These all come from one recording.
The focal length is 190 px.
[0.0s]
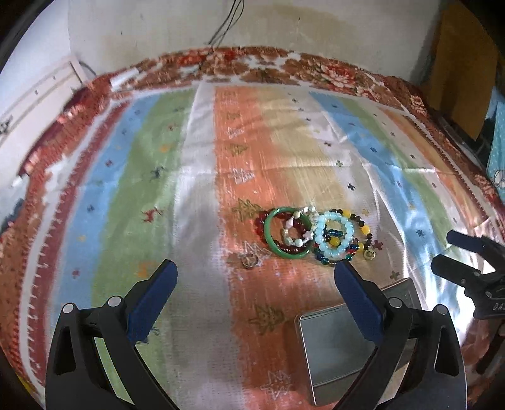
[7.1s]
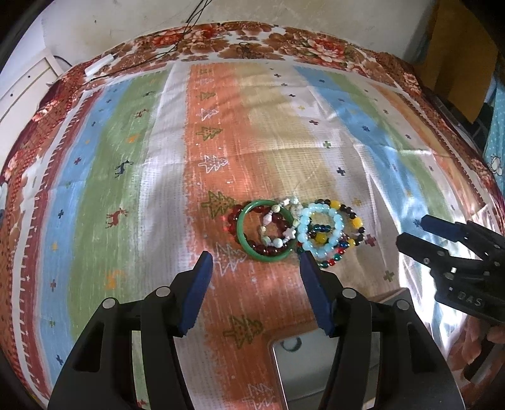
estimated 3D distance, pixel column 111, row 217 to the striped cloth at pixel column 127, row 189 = 4.6 centimeters.
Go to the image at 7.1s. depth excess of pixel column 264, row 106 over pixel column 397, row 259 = 13.9 centimeters.
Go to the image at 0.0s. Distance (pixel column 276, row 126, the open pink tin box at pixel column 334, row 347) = 41.9 centimeters.
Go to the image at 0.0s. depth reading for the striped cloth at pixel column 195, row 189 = 28.9 centimeters.
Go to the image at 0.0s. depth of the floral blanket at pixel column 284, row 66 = 67.7 centimeters.
